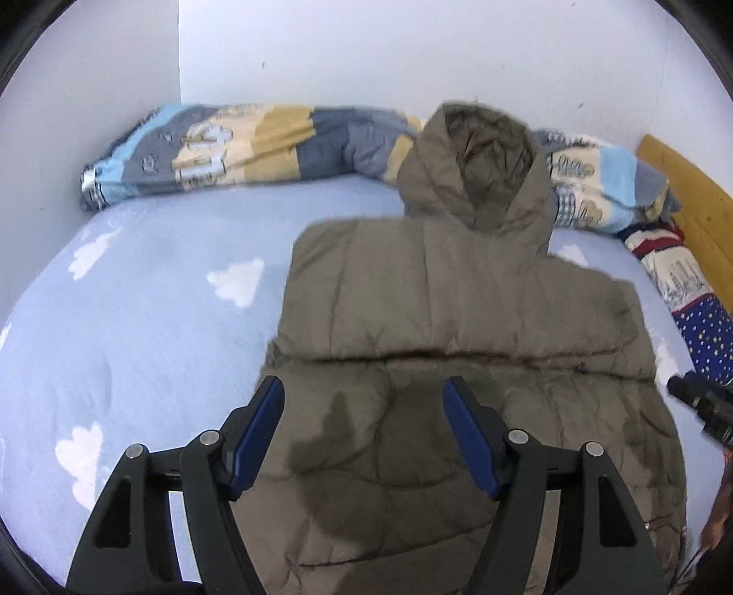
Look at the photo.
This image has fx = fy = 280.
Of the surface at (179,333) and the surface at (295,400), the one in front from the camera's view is the surface at (295,400).
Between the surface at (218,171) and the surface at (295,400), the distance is 49.3 cm.
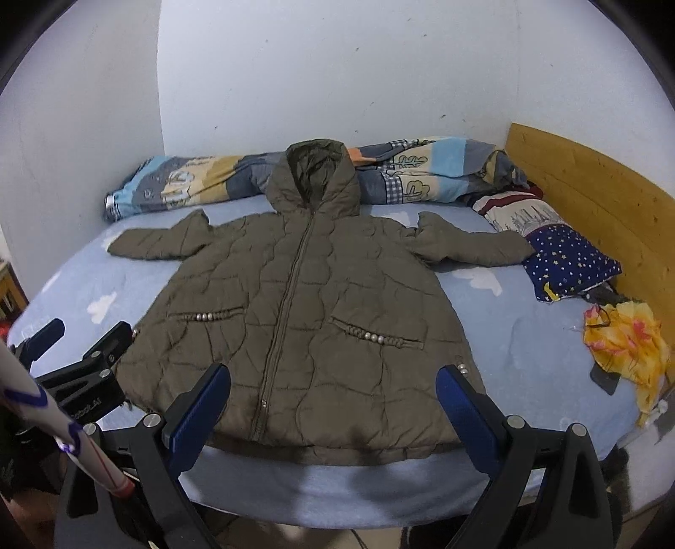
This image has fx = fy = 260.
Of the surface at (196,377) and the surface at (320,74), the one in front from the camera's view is the surface at (196,377).
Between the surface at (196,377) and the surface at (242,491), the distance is 15.1 cm.
